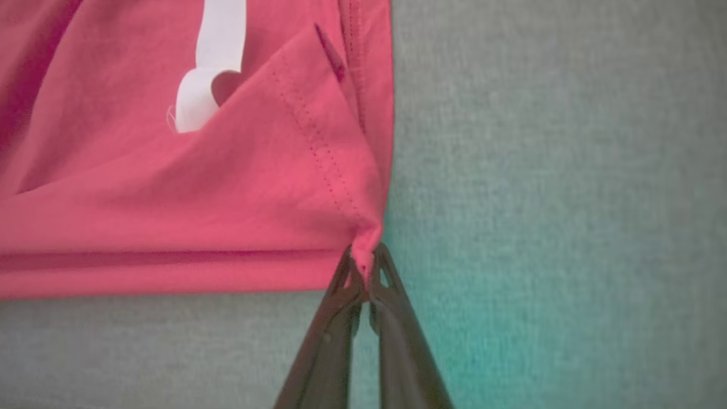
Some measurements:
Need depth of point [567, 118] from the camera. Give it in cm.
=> About 10.5 cm.
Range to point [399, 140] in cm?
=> About 11.6 cm.
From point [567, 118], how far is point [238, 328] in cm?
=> About 15.5 cm.
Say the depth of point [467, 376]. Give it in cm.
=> About 10.1 cm.
